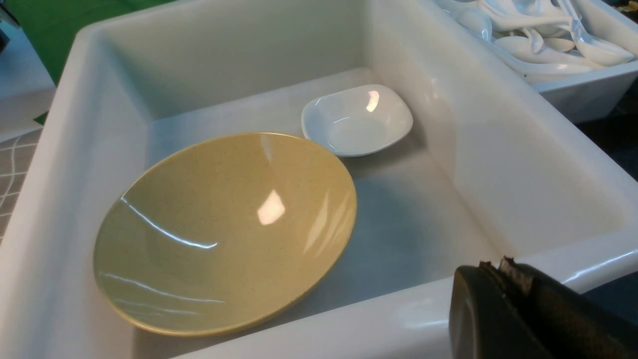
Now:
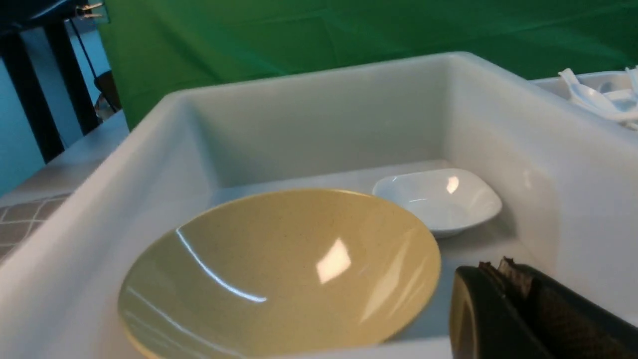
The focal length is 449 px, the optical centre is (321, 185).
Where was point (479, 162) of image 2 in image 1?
[396, 74]
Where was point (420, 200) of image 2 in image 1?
[345, 118]
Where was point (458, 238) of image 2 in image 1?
[378, 154]
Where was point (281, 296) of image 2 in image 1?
[231, 234]
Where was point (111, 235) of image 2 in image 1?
[69, 220]
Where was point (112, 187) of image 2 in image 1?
[56, 175]
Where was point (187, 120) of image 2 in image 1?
[105, 62]
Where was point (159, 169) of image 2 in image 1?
[93, 133]
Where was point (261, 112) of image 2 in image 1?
[180, 42]
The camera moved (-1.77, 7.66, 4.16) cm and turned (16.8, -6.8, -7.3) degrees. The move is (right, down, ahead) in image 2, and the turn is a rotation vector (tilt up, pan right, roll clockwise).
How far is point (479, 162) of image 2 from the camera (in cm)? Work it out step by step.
Match in image 1: (396, 74)
Lens distortion: small
With the camera's turn undone = (396, 74) rotated by (-16.8, 6.8, 7.3) degrees = (455, 220)
Parallax in y = 220 - 162 = 58 px
Pixels from centre = 220 - 185 = 35 px
Depth = (focal length · move down - pixels from centre · move ahead) / parallax = (449 · 7.66 - 35 · 4.16) / 58 = (3439.34 - 145.6) / 58 = 3293.74 / 58 = 56.8 cm
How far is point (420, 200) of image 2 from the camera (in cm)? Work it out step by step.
Match in image 1: (345, 118)
Lens distortion: small
With the camera's turn undone = (345, 118) rotated by (-16.8, 6.8, 7.3) degrees = (399, 258)
Parallax in y = 258 - 200 = 58 px
Pixels from centre = 258 - 185 = 73 px
Depth = (focal length · move down - pixels from centre · move ahead) / parallax = (449 · 7.66 - 73 · 4.16) / 58 = (3439.34 - 303.68) / 58 = 3135.66 / 58 = 54.1 cm
